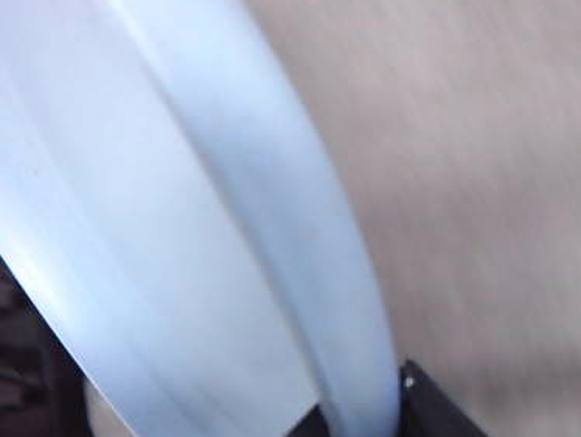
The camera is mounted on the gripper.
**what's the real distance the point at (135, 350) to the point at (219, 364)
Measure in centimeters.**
3.4 centimeters

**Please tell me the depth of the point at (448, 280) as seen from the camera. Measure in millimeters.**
306 millimeters

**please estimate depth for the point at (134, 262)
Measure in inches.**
7.5 inches

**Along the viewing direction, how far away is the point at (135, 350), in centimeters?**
20.6 centimeters

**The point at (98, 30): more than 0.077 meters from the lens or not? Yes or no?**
yes

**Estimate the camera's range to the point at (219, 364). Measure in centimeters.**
18.4 centimeters

